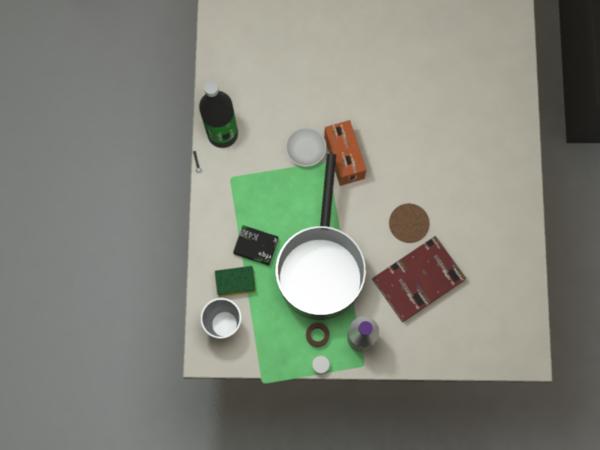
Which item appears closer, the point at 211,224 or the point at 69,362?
the point at 211,224

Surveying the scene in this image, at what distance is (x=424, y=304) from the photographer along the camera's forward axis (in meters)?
2.243

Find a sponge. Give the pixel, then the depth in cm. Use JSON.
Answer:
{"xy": [235, 281], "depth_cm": 225.1}

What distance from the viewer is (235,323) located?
2258mm

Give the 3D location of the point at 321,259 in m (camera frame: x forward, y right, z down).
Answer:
(2.291, 0.050, 0.082)

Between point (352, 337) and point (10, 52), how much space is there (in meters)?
1.669

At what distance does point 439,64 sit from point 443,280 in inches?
21.57

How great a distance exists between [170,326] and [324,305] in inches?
31.94

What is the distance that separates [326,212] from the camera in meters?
2.198

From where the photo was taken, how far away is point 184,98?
310.4cm

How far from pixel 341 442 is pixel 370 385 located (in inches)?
7.37

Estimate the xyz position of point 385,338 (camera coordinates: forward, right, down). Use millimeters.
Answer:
(2251, 199, 263)

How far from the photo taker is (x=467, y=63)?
241.0cm

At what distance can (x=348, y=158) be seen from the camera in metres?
2.275

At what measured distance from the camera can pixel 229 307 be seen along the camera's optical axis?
2220 millimetres

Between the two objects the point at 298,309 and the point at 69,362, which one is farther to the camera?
the point at 69,362

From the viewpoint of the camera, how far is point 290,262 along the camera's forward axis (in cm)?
229.1

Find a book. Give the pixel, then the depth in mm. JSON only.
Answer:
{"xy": [418, 279], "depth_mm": 2257}
